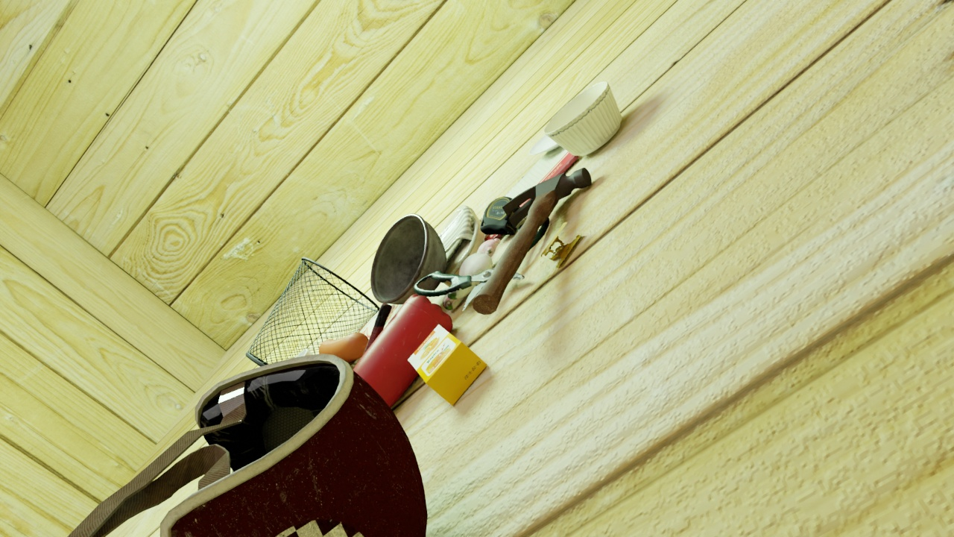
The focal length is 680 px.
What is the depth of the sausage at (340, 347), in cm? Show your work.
Opposite edges: (319, 352), (368, 338)
Real span across the line of sight ≈ 7.9 cm
Span in pixels = √((368 − 319)² + (352 − 338)²) = 51 px
Depth = focal length × real span ÷ span in pixels = 680 × 7.9 ÷ 51 = 105.3 cm
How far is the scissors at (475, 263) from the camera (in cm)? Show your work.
Opposite edges: (416, 293), (546, 220)
Real span across the line of sight ≈ 19.9 cm
Span in pixels = √((546 − 416)² + (293 − 220)²) = 149 px
Depth = focal length × real span ÷ span in pixels = 680 × 19.9 ÷ 149 = 90.8 cm
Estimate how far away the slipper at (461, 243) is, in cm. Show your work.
Opposite edges: (479, 225), (444, 271)
Real span across the line of sight ≈ 9.8 cm
Span in pixels = √((479 − 444)² + (271 − 225)²) = 58 px
Depth = focal length × real span ÷ span in pixels = 680 × 9.8 ÷ 58 = 114.9 cm
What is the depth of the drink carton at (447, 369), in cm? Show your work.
Opposite edges: (421, 343), (470, 385)
Real span across the line of sight ≈ 7.6 cm
Span in pixels = √((470 − 421)² + (385 − 343)²) = 65 px
Depth = focal length × real span ÷ span in pixels = 680 × 7.6 ÷ 65 = 79.5 cm
